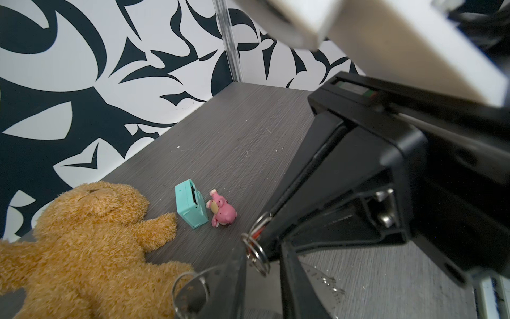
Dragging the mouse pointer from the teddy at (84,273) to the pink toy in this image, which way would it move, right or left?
right
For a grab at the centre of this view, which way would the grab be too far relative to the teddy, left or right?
right
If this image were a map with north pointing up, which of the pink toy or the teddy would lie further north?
the pink toy
